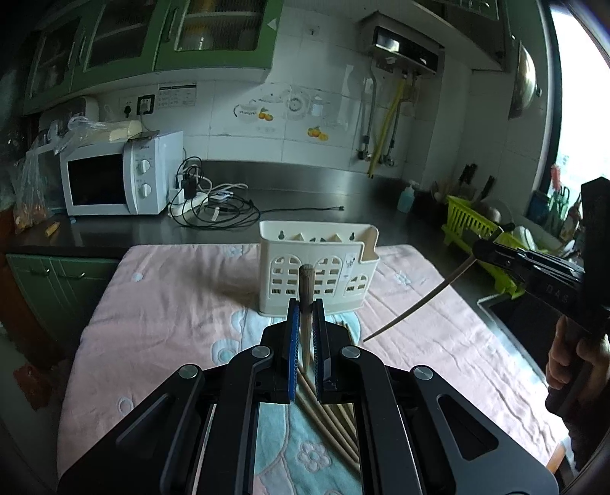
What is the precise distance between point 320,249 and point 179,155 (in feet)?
2.445

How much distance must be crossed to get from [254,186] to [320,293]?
0.766 m

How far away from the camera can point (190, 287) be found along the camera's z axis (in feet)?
1.283

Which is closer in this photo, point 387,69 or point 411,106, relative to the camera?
point 387,69

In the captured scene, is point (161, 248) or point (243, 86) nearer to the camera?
point (161, 248)

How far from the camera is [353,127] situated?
0.993 m

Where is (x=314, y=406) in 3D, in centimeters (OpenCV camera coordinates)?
(0.9, 20.0, 24.4)

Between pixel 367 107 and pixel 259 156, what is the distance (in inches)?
22.12

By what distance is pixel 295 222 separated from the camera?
36.8cm

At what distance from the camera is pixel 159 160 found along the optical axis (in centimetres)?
57.0

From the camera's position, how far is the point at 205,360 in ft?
0.897

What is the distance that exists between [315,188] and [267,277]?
0.818m

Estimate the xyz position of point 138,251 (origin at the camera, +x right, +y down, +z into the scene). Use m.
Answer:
(-0.389, 0.014, 0.442)

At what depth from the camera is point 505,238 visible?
53.5cm

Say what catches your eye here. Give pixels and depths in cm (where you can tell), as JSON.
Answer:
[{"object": "pink cloth", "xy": [160, 304], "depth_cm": 33.7}, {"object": "blue soap bottle", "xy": [406, 196], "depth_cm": 103.4}, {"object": "white microwave", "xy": [118, 179], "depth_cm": 52.6}, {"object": "white slotted utensil holder", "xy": [318, 275]}, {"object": "green dish rack", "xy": [476, 225], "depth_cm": 65.7}]

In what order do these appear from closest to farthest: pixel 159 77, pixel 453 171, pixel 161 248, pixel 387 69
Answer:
pixel 161 248, pixel 159 77, pixel 387 69, pixel 453 171

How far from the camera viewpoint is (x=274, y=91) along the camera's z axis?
82.9 centimetres

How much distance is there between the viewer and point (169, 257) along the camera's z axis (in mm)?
451
